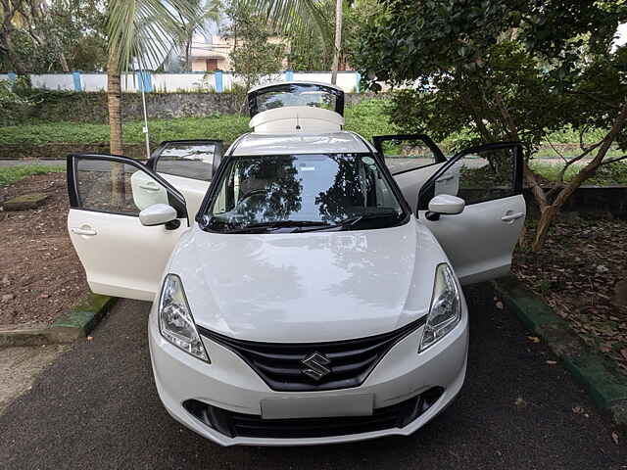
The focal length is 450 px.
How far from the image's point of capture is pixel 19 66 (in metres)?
21.5

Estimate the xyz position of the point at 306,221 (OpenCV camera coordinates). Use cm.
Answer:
(-5, -8, 284)

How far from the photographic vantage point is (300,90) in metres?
5.74

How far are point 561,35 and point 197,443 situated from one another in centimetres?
354

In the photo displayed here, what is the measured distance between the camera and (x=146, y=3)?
15.5ft

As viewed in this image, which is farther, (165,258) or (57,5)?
(57,5)

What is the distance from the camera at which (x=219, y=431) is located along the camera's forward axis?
210 cm

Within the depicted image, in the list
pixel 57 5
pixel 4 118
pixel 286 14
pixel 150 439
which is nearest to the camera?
pixel 150 439

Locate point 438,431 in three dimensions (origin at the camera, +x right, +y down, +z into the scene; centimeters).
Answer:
(70, 110, 251)

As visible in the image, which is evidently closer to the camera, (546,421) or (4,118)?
(546,421)

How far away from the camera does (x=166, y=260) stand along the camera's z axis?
3244 millimetres

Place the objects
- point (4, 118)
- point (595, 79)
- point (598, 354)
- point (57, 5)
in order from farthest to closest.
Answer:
point (4, 118)
point (57, 5)
point (595, 79)
point (598, 354)

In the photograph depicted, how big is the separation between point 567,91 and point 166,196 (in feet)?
10.1

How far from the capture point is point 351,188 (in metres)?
3.15

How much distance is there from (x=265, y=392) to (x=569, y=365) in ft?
7.30

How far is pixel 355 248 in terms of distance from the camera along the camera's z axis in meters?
2.56

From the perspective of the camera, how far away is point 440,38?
3453mm

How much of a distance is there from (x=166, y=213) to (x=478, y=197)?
2433 millimetres

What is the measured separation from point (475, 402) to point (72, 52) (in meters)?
29.7

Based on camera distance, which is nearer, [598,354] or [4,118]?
[598,354]

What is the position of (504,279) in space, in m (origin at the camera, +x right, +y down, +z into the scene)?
(1.86, 0.44, 4.38)

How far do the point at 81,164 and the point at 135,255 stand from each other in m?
0.84

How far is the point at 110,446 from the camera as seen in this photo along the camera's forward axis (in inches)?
95.7
